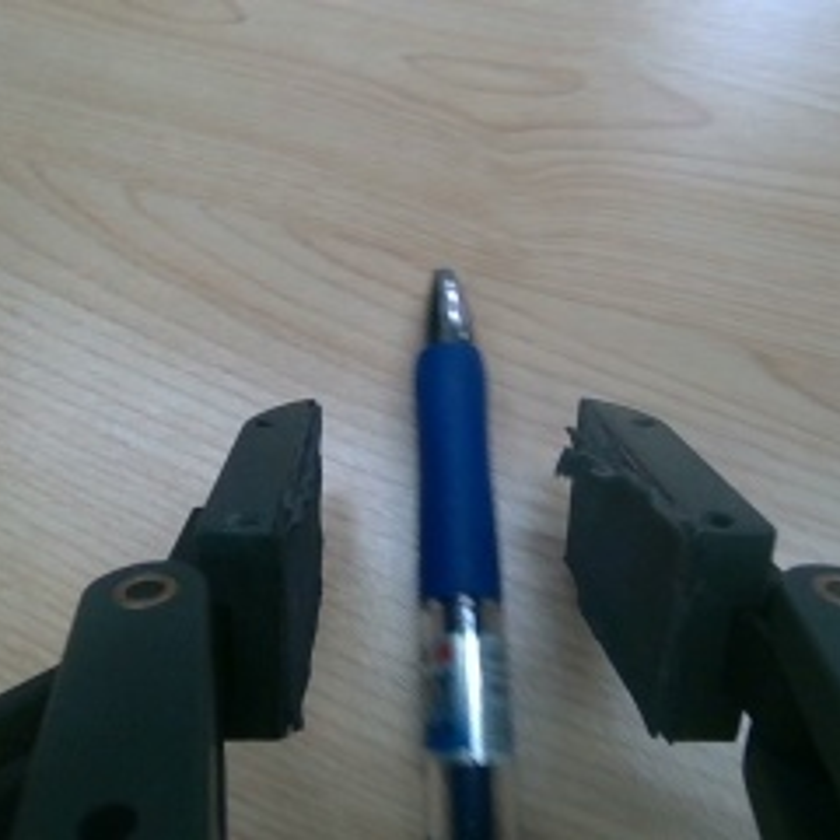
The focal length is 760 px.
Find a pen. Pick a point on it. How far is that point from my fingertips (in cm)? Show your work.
Where the fingertips would meet: at (444, 463), depth ≈ 11.2 cm
Pen: at (463, 656), depth ≈ 10.1 cm
Forward = object depth - fingertip depth = 10.1 - 11.2 = -1.1 cm
Right of the fingertips ≈ 0.2 cm
Down from the fingertips ≈ 2.5 cm
Straight-line distance = √(forward² + right² + down²) = √((-1.1)² + 0.2² + 2.5²) = 2.7 cm
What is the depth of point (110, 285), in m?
0.138
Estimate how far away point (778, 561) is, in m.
0.112
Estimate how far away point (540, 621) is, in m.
0.110
